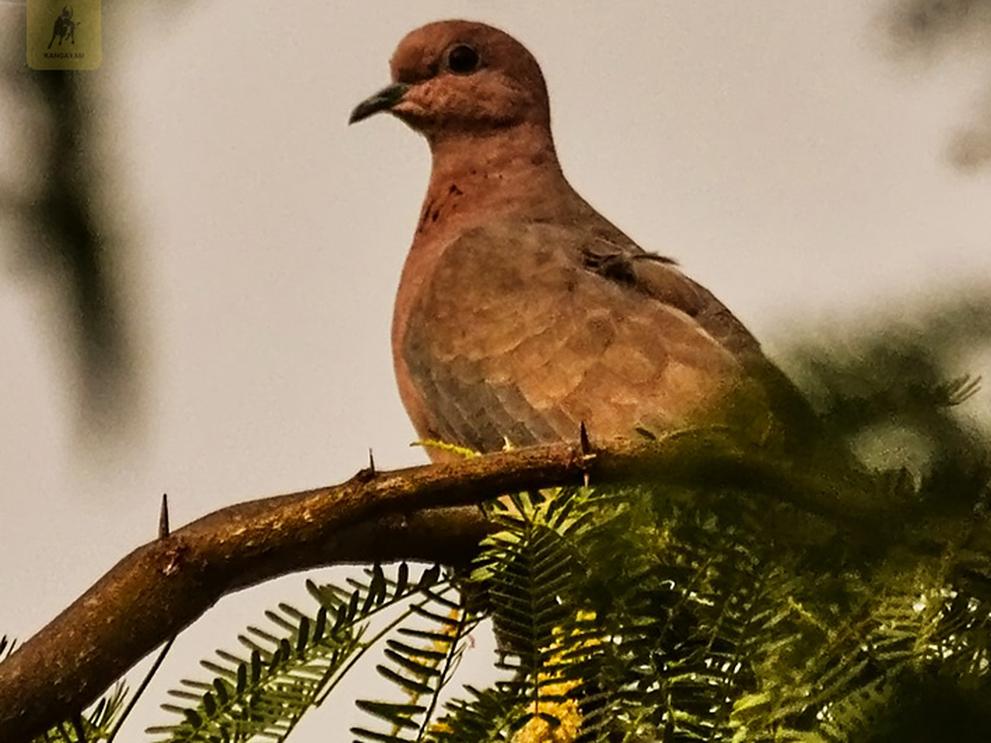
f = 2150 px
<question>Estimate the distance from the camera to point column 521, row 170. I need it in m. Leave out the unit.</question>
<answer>0.638</answer>
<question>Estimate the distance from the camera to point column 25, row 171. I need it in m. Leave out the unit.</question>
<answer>0.264</answer>
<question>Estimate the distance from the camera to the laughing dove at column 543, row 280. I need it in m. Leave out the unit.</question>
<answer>0.562</answer>
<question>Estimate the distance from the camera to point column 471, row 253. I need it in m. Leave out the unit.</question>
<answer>0.585</answer>
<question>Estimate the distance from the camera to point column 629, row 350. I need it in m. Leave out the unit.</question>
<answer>0.530</answer>
